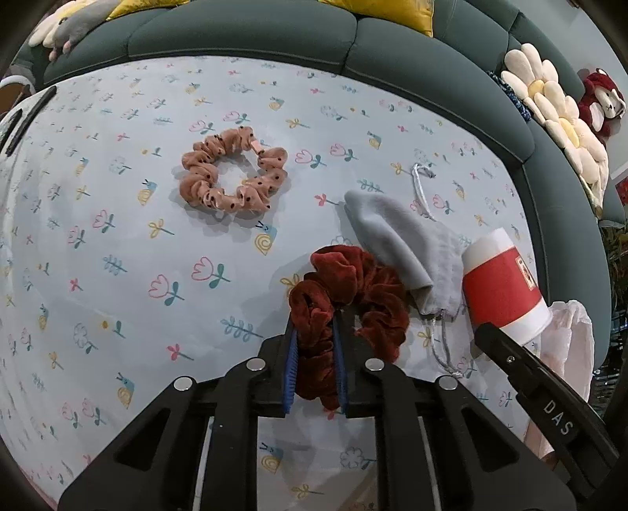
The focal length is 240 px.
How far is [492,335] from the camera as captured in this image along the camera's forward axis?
122mm

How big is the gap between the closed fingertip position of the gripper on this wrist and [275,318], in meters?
0.02

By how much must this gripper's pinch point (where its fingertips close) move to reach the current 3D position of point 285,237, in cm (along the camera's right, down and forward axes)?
(-1.8, -4.6, 2.0)

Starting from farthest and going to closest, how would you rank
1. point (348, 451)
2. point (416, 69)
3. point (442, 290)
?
1. point (416, 69)
2. point (442, 290)
3. point (348, 451)

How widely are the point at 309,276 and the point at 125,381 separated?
13.5cm

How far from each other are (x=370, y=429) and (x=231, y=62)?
376 millimetres

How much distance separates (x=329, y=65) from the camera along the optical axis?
19.03 inches

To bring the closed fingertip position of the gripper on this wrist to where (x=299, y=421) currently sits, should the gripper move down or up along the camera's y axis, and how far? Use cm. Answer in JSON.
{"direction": "down", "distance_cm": 6.1}

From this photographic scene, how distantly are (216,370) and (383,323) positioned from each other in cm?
9.5

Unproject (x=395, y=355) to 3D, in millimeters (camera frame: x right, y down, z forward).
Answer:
(44, 54, 118)

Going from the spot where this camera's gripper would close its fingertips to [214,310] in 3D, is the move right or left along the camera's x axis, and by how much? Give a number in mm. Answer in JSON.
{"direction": "left", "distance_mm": 57}

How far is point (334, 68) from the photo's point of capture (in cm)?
49.0

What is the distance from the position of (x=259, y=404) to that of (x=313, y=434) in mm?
79

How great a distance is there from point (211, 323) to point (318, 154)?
143mm

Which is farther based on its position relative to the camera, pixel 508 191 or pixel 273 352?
pixel 508 191

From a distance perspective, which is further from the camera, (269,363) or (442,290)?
(442,290)

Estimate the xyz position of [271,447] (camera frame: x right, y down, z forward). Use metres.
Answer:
(-0.025, 0.112, 0.106)

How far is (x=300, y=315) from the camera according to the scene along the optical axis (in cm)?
11.1

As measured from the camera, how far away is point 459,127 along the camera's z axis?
25.4cm

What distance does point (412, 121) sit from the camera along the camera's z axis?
0.23 m

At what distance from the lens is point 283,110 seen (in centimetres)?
19.0

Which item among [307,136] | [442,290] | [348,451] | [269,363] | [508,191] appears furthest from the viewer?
[508,191]

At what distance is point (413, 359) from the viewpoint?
141 millimetres

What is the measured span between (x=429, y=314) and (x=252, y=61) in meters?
0.32

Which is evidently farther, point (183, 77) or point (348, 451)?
point (183, 77)

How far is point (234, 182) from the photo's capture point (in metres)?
0.16

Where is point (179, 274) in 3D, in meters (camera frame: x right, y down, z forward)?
(-0.082, 0.012, 0.129)
